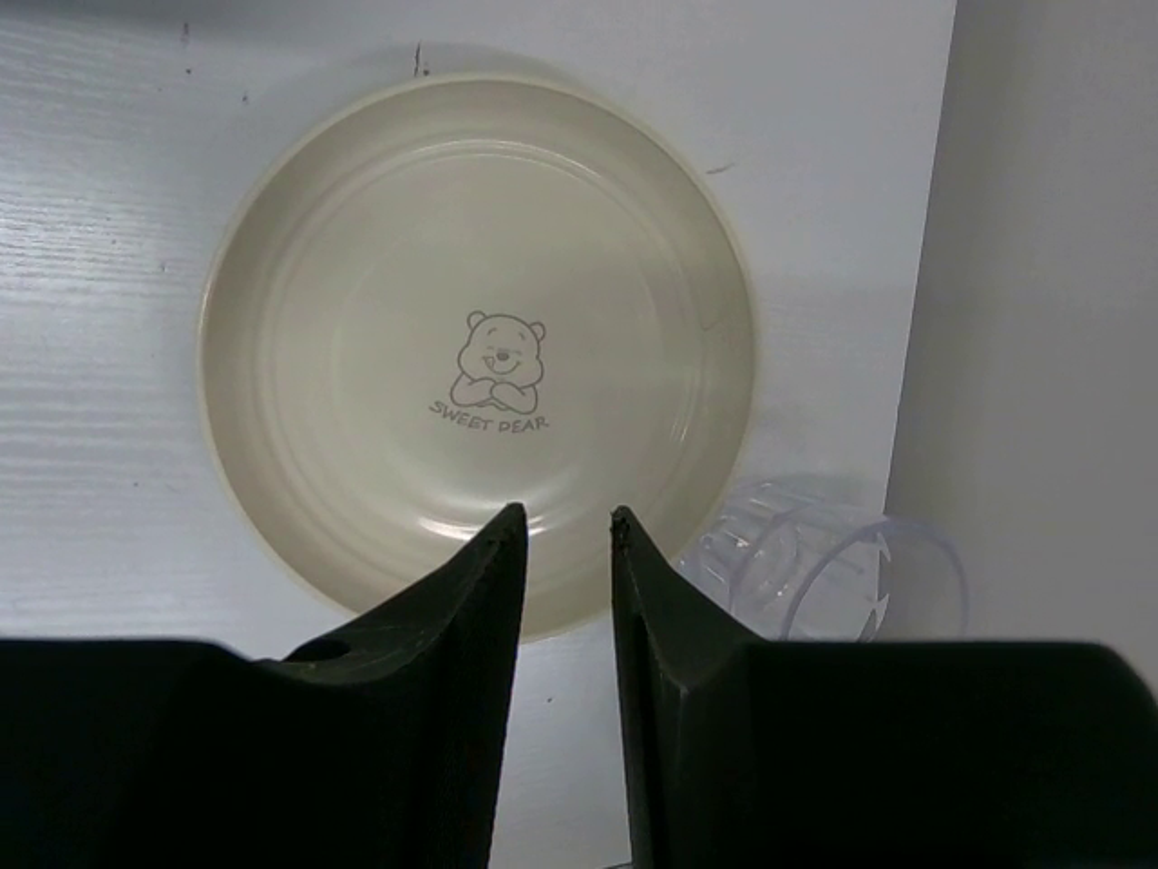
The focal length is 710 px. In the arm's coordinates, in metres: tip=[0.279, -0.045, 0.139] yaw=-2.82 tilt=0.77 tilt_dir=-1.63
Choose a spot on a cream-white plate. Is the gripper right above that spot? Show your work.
Cream-white plate: at (476, 299)
Spot straight below the gripper: (464, 427)
Error right in the picture ≈ 0.005 m
Error up in the picture ≈ 0.047 m
Picture right, in the arm's axes = (cos(yaw), sin(yaw)) = (cos(-2.82), sin(-2.82)) = (-0.949, -0.316)
Picture up, in the arm's axes = (-sin(yaw), cos(yaw)) = (0.316, -0.949)
Move = error right × picture right + error up × picture up = 0.005 × (-0.949, -0.316) + 0.047 × (0.316, -0.949) = (0.010, -0.046) m
New position = tip + move = (0.279, -0.045) + (0.010, -0.046) = (0.289, -0.091) m
Distance to move = √(0.010² + (-0.046)²) = 0.047 m
Lined up (within 0.02 m)? 0.047 ≥ 0.02, so no
